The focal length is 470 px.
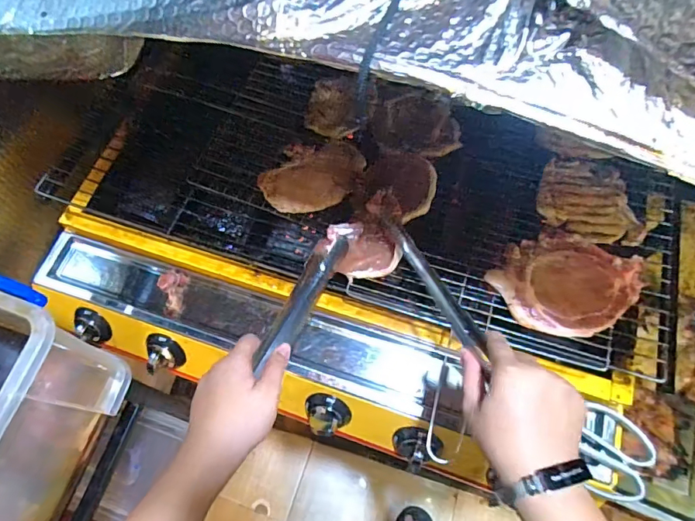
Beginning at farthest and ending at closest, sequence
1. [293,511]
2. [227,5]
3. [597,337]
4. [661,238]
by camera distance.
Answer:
[293,511] > [661,238] > [597,337] > [227,5]

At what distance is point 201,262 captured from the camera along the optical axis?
606 millimetres

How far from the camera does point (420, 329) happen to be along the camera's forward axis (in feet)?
1.931

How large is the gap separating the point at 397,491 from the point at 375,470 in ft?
0.251

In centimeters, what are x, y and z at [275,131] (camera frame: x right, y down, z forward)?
(-10.4, -18.5, 66.4)

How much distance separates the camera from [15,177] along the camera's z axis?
0.646m

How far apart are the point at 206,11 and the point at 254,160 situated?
32.9 cm

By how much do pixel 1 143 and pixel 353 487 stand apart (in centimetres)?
112.2

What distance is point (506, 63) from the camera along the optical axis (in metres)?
0.307

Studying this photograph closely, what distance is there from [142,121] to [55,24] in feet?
1.103

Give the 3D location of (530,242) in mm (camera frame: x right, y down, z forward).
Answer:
(218, -22, 579)

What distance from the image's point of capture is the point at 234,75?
667 mm

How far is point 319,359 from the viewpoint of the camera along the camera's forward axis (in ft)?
2.000

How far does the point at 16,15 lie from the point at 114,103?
0.314 m

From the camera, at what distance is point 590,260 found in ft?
1.851

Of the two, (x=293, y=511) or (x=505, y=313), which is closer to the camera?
(x=505, y=313)

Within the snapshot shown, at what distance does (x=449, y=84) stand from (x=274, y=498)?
1255 millimetres

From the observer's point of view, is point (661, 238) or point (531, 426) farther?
point (661, 238)

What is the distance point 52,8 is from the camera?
350 millimetres

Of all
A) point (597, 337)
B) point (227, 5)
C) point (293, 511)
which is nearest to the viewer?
point (227, 5)

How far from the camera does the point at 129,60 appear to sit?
643mm

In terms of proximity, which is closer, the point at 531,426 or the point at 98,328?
the point at 531,426

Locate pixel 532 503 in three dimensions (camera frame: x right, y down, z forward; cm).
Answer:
(13.2, 17.5, 34.8)
